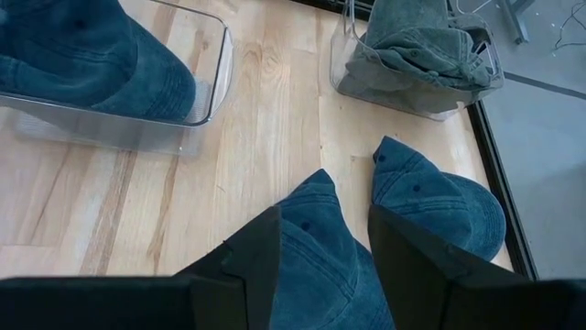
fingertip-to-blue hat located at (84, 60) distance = 0.312 m
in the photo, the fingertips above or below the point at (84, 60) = below
